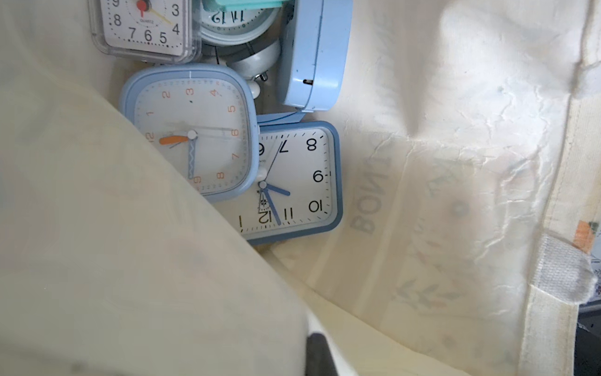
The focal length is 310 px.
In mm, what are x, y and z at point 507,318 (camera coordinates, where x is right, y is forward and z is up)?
(138, 210, -81)

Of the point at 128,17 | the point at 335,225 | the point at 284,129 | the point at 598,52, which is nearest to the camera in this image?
the point at 598,52

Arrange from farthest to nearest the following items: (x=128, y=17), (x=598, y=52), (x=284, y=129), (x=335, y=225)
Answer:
(x=335, y=225), (x=284, y=129), (x=128, y=17), (x=598, y=52)

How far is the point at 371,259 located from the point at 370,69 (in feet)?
0.493

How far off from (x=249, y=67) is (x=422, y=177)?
0.168 m

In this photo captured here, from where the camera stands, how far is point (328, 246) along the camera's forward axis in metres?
0.285

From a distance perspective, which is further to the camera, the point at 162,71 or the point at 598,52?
the point at 162,71

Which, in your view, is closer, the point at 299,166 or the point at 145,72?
the point at 145,72

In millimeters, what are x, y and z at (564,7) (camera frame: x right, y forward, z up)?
(121, 138, 78)

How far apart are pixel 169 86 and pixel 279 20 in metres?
0.084

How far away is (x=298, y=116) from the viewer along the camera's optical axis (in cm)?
25.1

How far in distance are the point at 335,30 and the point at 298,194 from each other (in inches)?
4.91

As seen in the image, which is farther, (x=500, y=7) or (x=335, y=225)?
(x=335, y=225)

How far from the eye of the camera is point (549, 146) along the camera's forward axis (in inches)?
7.51

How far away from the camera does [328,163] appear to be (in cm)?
27.7

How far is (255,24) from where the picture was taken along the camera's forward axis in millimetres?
209

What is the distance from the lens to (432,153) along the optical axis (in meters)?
0.257

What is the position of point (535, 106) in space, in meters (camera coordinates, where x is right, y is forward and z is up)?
(0.138, 0.178, 0.045)

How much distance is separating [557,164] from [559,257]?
0.058 meters

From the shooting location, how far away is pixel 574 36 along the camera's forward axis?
14.4 cm

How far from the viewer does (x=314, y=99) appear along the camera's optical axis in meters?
0.221

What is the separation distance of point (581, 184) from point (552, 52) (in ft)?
0.293

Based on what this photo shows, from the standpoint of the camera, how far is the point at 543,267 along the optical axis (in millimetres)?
208
